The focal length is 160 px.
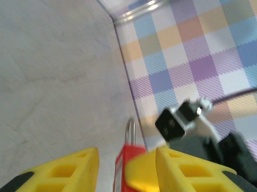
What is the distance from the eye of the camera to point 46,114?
0.219 meters

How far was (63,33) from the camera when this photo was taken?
0.316 metres

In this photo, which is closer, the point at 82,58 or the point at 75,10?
the point at 82,58

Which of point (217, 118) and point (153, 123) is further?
point (153, 123)

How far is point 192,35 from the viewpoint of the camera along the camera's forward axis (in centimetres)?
64.8

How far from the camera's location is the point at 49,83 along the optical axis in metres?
0.240

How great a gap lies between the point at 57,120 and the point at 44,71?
3.02 inches

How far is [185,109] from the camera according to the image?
18.8 centimetres

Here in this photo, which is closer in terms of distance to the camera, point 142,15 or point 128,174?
point 128,174

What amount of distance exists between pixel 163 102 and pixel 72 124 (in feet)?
1.579

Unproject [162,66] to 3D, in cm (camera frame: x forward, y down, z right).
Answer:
(68.4, -13.0, 15.7)

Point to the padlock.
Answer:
(122, 165)

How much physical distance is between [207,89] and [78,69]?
516 mm

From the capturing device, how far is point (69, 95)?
0.908ft

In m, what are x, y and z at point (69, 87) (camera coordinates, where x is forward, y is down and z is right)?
(0.285, -0.017, -0.102)

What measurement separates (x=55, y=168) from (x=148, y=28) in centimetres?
73.6

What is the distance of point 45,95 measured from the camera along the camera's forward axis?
0.227m

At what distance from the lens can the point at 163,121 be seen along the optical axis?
8.09 inches
